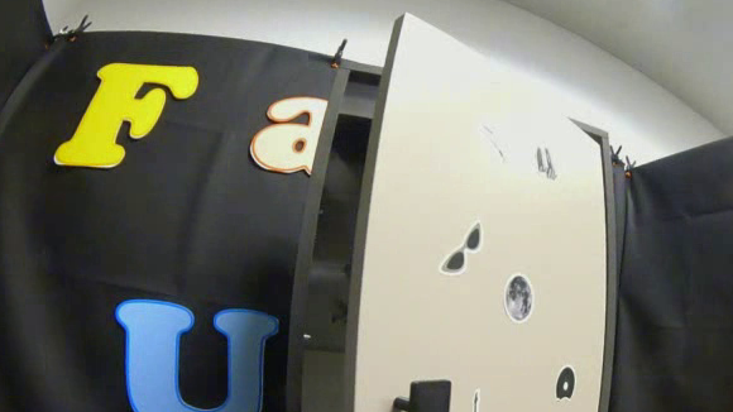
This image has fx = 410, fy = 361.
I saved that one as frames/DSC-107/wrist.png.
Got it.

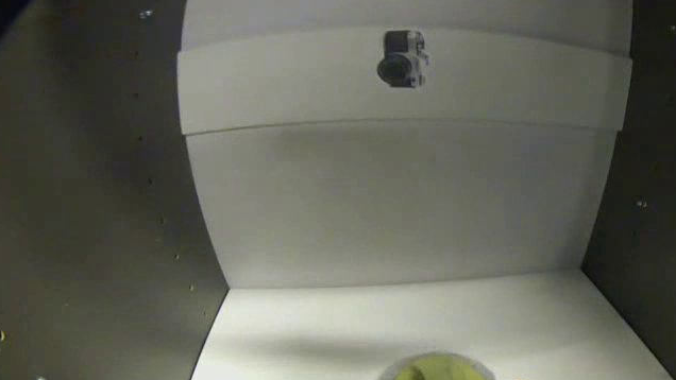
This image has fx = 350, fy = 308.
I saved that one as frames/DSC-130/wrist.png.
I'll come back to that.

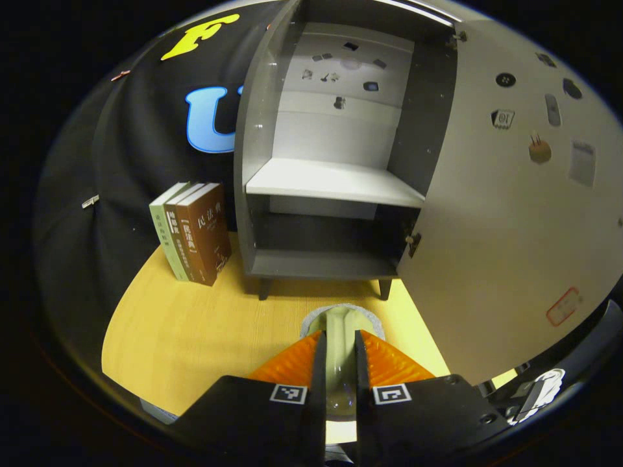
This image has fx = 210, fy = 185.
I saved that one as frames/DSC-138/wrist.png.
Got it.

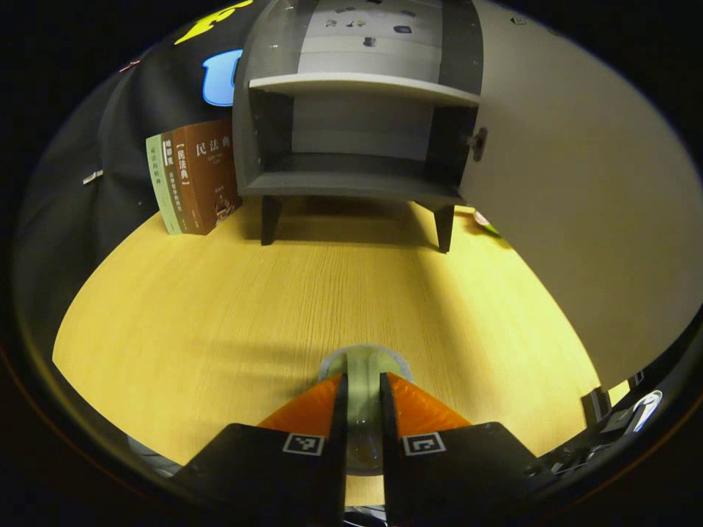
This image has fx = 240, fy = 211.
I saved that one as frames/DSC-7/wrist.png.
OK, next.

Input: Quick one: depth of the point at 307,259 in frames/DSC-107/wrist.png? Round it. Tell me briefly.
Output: I'd say 39 centimeters.
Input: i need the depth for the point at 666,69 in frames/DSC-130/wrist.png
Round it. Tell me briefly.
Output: It's about 14 centimeters away.
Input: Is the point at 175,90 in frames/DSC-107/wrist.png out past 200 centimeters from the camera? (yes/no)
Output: No
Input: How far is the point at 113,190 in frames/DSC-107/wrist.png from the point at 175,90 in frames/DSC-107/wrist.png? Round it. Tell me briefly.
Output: Close to 30 centimeters.
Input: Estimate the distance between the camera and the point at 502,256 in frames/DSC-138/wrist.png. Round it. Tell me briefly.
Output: It's 18 centimeters away.
